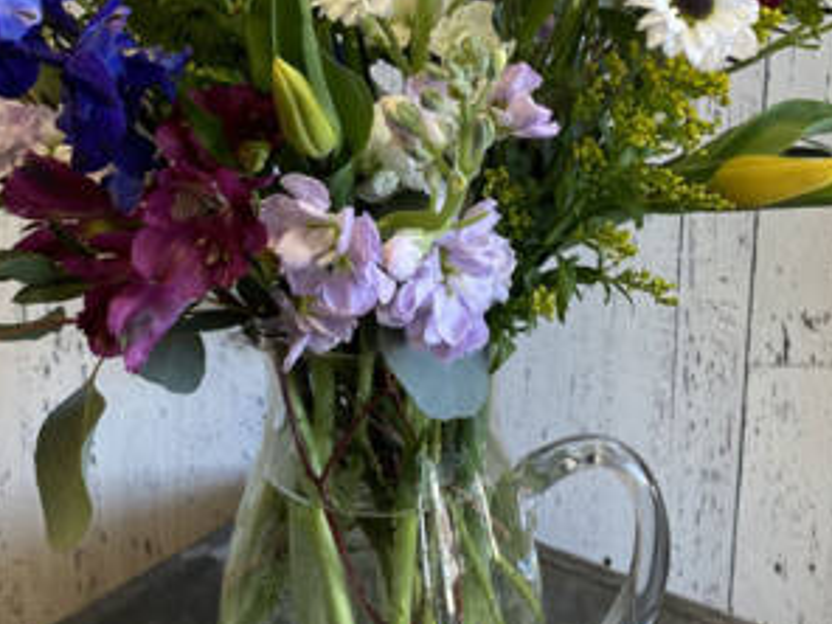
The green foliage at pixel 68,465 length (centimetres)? 6.5
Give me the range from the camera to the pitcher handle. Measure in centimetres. 96.9
